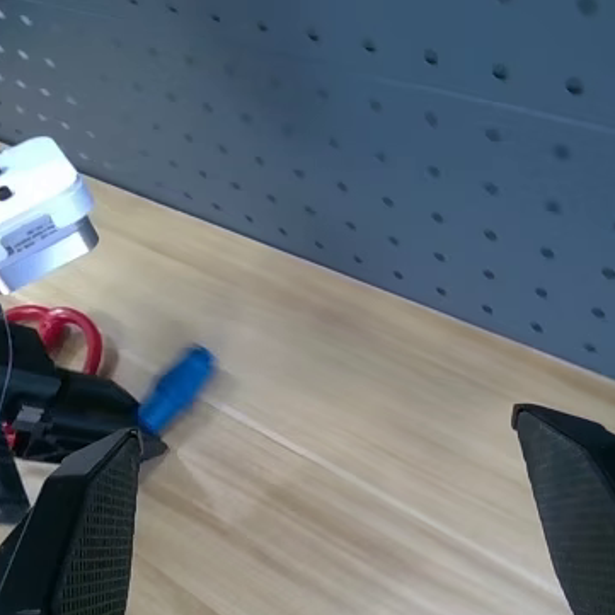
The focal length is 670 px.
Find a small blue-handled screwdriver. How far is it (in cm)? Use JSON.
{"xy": [183, 384], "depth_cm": 36.6}
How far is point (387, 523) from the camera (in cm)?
31.4
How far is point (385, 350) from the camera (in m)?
0.360
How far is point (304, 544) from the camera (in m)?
0.318
